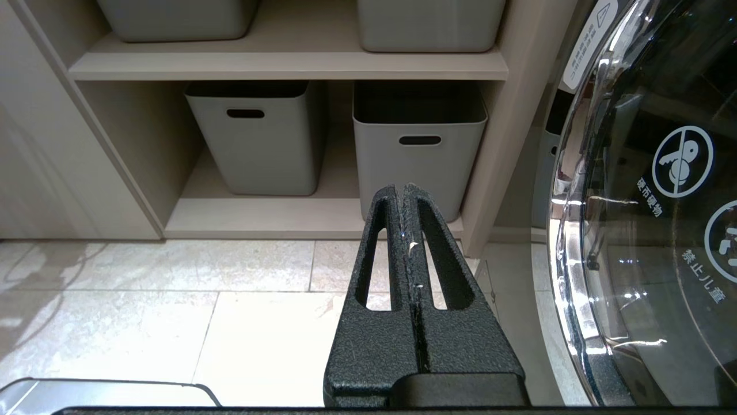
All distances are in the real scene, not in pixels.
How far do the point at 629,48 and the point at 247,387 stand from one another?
0.745 meters

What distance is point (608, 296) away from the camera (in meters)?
0.363

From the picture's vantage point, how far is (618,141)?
34.8cm

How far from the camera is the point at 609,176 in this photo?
36.2 centimetres

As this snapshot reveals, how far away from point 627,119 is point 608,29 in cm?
8.4

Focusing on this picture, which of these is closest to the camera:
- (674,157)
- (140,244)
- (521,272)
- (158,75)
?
(674,157)

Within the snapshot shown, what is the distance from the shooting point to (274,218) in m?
0.922

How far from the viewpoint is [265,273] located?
858mm

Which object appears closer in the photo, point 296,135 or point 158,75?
point 158,75

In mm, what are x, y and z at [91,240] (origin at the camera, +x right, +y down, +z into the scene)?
(-676, 81, 912)

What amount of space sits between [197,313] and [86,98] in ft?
1.485

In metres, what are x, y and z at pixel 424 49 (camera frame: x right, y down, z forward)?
(0.093, -0.262, 0.627)

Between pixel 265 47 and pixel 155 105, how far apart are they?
353mm

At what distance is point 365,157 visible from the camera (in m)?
0.742

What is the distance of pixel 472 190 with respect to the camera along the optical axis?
0.815 metres

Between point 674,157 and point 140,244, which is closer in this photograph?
point 674,157

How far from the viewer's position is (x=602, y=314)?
1.210 ft

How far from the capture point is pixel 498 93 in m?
0.650

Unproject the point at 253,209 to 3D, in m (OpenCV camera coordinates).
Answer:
(-0.287, 0.006, 0.942)

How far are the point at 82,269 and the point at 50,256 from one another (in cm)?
10.2

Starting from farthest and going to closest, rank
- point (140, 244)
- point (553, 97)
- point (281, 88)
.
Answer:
1. point (140, 244)
2. point (281, 88)
3. point (553, 97)

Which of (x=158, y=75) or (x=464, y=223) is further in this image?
(x=464, y=223)

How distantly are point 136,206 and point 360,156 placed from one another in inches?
19.62
